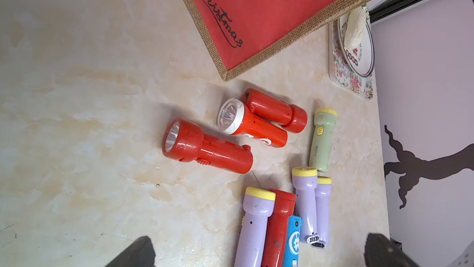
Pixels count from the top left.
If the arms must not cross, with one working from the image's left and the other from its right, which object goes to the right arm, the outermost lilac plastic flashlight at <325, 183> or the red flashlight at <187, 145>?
The outermost lilac plastic flashlight
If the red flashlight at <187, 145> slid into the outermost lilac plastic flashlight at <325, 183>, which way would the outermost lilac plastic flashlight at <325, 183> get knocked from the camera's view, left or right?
Right
